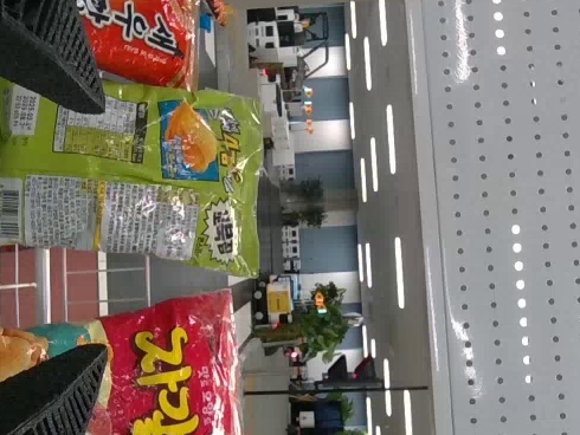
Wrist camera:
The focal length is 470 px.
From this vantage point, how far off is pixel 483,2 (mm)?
423

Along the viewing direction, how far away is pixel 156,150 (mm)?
371

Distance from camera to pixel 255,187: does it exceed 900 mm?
No

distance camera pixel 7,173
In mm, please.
342

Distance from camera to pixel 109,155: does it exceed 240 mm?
Yes

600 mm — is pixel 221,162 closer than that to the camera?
Yes

